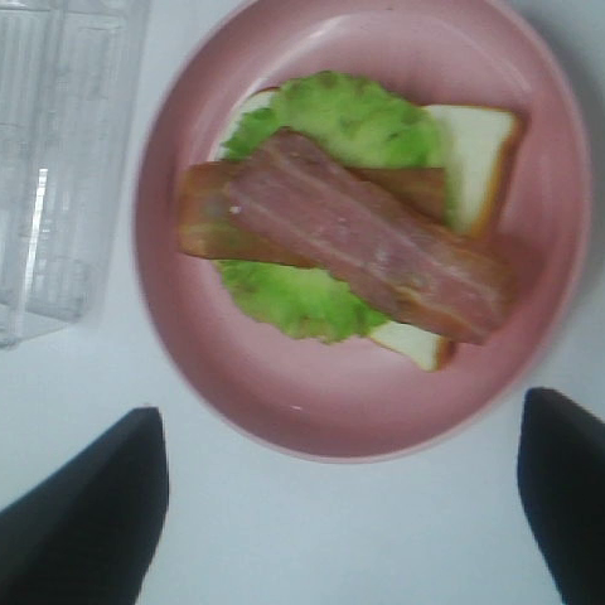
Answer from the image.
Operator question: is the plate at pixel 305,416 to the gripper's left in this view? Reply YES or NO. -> YES
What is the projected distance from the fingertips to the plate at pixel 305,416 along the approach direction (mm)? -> It's 155 millimeters.
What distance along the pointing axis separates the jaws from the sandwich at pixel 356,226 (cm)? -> 15.1 centimeters ahead.
